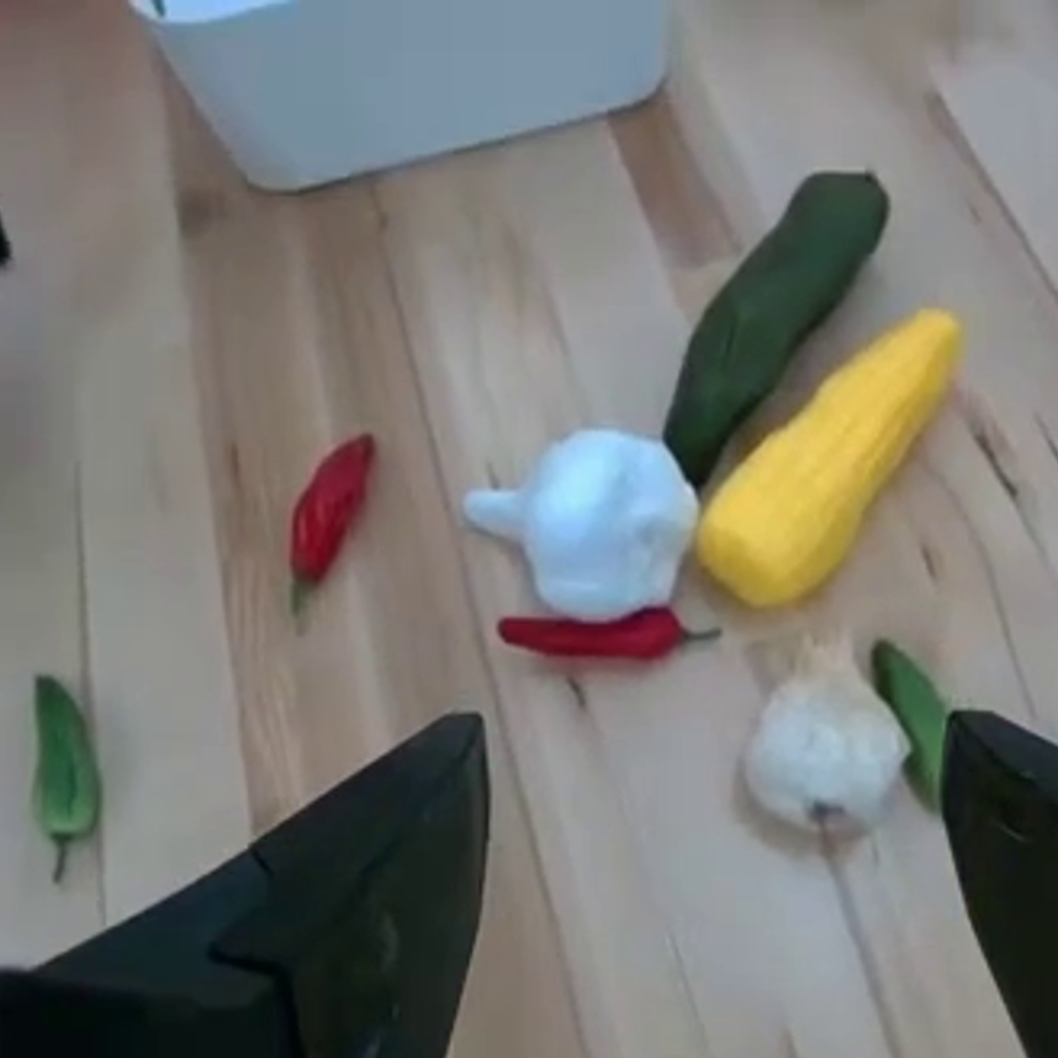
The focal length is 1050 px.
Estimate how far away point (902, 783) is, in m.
0.300
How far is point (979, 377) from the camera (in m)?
0.360
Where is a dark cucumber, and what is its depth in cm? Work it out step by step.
Location: (776, 291)
Opposite edges: (725, 286), (802, 344)
Apparent size = sqrt((802 - 725)**2 + (344 - 286)**2) = 96 px
Actual size ~ 3.3 cm
Depth = focal length * actual size / apparent size = 1050 * 3.3 / 96 = 36.1 cm
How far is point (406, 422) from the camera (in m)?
0.362
